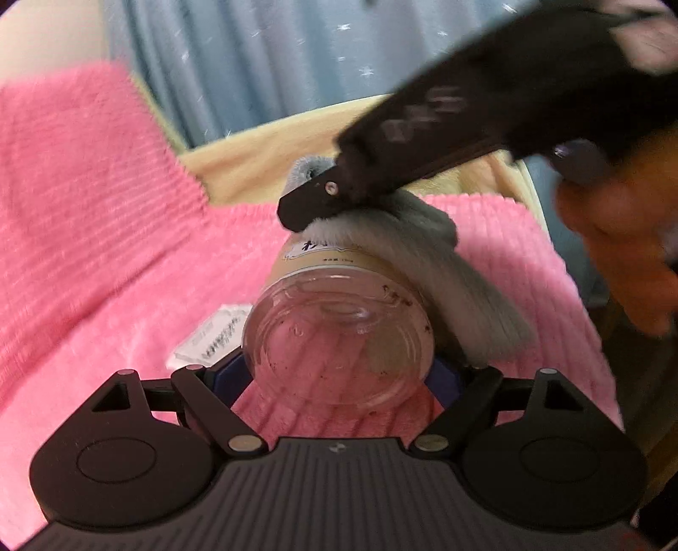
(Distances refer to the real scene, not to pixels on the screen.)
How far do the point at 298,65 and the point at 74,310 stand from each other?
0.71 meters

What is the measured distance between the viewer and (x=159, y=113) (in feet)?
2.06

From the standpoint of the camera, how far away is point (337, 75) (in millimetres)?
646

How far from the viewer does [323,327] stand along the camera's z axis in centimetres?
12.3

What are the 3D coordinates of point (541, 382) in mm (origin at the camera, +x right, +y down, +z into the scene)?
(60, 32, 76)

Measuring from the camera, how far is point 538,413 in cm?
6.2

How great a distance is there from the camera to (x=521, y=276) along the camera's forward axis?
27.1 centimetres

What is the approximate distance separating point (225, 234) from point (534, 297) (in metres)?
0.50

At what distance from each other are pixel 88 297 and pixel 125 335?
154 mm

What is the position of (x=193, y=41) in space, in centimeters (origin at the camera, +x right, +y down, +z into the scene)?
(-39.3, -62.3, 59.8)

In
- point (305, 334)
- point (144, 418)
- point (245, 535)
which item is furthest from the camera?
point (305, 334)

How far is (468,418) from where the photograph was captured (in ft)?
0.22

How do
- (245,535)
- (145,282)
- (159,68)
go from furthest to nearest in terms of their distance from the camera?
(159,68) > (145,282) > (245,535)

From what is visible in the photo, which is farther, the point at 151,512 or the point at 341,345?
the point at 341,345

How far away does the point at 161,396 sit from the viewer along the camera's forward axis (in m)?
0.08

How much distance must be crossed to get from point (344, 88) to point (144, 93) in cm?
50.6

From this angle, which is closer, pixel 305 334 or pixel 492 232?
pixel 305 334

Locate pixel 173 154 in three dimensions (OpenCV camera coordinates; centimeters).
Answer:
(-39.5, -28.5, 63.2)

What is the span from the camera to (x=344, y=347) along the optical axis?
126mm

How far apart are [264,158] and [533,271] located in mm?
557

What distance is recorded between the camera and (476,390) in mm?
80

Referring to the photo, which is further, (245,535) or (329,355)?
(329,355)
